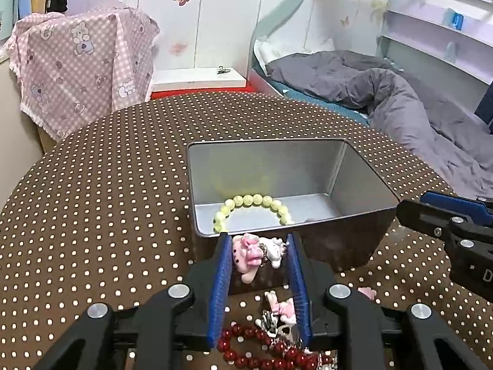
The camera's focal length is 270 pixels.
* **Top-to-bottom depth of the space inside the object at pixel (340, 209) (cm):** 6.1 cm
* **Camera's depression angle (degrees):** 39°
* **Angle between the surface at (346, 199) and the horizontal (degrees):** 88°
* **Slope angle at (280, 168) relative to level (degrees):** 88°
